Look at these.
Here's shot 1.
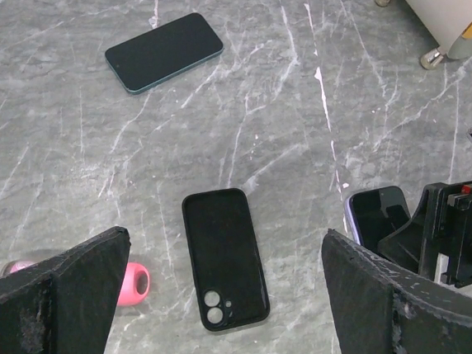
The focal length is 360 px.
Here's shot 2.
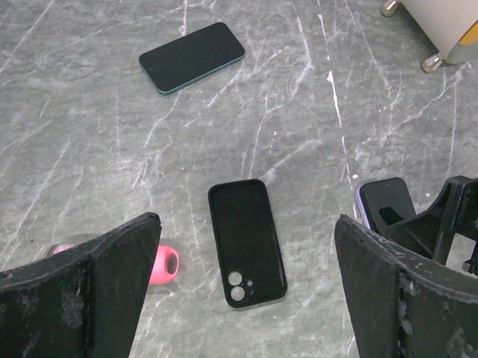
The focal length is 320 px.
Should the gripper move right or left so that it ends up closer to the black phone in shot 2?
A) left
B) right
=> B
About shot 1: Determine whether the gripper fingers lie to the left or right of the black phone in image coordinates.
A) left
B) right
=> A
